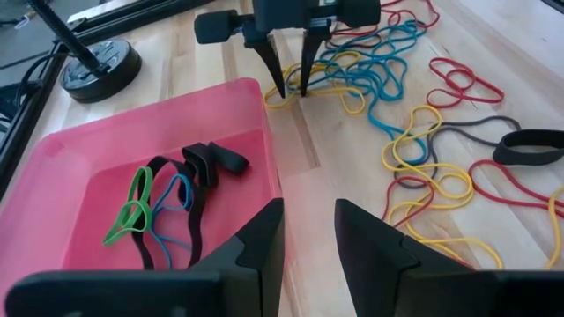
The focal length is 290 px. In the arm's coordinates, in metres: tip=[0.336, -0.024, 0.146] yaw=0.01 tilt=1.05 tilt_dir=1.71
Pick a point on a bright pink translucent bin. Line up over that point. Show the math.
Bright pink translucent bin: pixel (69, 194)
Going straight down, the gripper lands at: (340, 301)
Error right in the image: about -0.290 m
Error up in the image: about 0.121 m
Image right, in the arm's axes = (cos(yaw), sin(yaw)) = (cos(0.01), sin(0.01)) = (1.000, 0.010)
Image up, in the arm's axes = (-sin(yaw), cos(yaw)) = (-0.010, 1.000)
Move = error right * image right + error up * image up = -0.290 * (1.000, 0.010) + 0.121 * (-0.010, 1.000) = (-0.291, 0.118) m
Goal = tip + move = (0.336, -0.024) + (-0.291, 0.118) = (0.045, 0.094) m
Length of the move = sqrt((-0.291)^2 + 0.118^2) = 0.314 m
Already lined up (within 0.02 m)? 0.314 >= 0.02, so no
